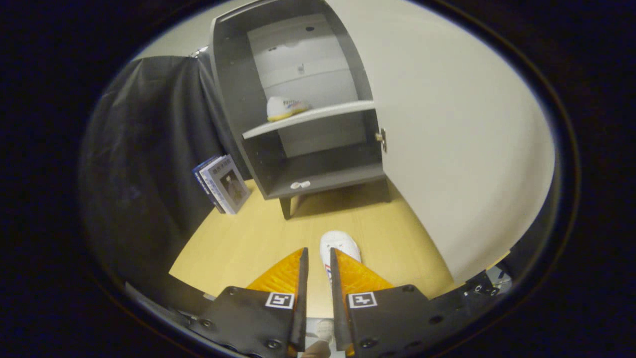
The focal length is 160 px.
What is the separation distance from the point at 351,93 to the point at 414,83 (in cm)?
44.2

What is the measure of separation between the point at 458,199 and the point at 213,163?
0.736m

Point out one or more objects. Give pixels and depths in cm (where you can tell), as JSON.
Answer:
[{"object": "wooden floor", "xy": [238, 248], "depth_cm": 44.6}, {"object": "open door", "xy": [464, 149]}, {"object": "shoe cabinet", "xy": [298, 123]}]

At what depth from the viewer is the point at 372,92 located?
0.302 metres

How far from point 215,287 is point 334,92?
86.1 centimetres

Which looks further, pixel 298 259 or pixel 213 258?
pixel 213 258

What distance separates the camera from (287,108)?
0.378 meters

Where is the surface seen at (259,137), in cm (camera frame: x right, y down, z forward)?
(-17.4, -14.4, 45.7)

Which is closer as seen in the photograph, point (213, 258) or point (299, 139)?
point (213, 258)

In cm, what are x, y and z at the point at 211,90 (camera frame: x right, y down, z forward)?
(-68.0, -65.1, 72.7)

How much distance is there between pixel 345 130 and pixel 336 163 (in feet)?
0.607

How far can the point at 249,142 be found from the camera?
39.5 cm

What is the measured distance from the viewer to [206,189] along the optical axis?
23.08 inches

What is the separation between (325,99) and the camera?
557 mm

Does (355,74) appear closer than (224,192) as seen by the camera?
Yes

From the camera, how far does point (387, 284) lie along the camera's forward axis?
75 mm

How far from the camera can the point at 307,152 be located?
670mm

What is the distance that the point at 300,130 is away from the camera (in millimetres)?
621
